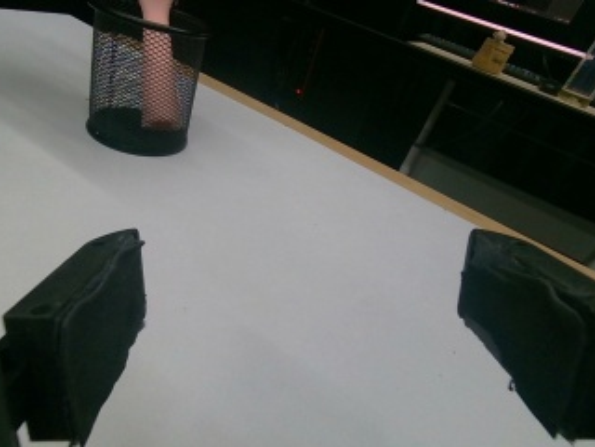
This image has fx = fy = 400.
As seen in the photo, which lies farther from the camera: the point at x=80, y=149 or the point at x=300, y=401? Return JSON. Answer: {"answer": "point at x=80, y=149"}
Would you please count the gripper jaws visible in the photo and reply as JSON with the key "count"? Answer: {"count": 2}
Could you estimate how far the pink handle @ x=157, y=92 is from the camera in cm? Return JSON. Answer: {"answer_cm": 29.3}
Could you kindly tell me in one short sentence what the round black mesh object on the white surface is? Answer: It is a mesh cup, like a pen holder, with a pinkish object standing in it.
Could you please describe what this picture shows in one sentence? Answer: A robot gripper's two dark jaws reach over a white tabletop with a light brown edge, where a black mesh cup holds a pinkish object, and a dim area with a glowing pink strip of light lies beyond.
